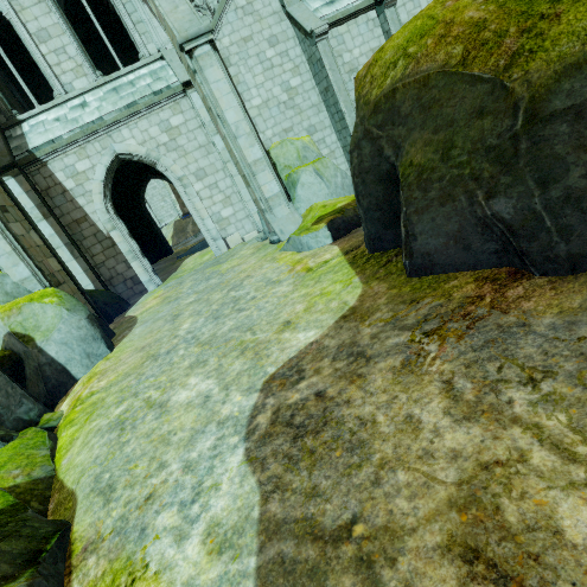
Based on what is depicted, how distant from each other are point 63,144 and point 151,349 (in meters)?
9.46

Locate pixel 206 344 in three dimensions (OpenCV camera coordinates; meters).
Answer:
(-1.49, 0.89, 6.62)

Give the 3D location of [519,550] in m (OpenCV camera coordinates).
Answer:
(1.13, 1.29, 1.84)

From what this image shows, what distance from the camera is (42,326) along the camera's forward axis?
8.53m

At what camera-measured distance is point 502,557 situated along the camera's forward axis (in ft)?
6.07

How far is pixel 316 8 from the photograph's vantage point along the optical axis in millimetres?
14839

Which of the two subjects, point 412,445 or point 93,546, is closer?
point 412,445

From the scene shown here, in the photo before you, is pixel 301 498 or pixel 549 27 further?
pixel 549 27

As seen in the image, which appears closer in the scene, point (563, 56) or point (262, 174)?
point (563, 56)

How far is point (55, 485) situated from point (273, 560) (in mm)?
4173

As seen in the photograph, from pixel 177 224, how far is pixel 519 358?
35.9m

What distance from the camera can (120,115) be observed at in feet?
44.0

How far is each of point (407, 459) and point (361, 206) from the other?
4851 mm

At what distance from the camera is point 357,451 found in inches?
114

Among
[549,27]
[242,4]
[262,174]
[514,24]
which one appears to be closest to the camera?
[549,27]

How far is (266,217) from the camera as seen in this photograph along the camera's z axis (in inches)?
455

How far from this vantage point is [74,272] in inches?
550

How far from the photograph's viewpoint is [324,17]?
1467 centimetres

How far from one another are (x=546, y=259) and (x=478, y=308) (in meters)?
0.81

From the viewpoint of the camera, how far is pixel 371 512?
7.86 ft

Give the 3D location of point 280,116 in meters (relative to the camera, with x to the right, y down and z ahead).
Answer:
(-0.52, -7.46, 16.22)

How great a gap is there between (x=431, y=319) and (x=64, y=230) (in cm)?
1370

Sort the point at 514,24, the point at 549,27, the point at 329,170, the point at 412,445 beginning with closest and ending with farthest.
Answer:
the point at 412,445, the point at 549,27, the point at 514,24, the point at 329,170
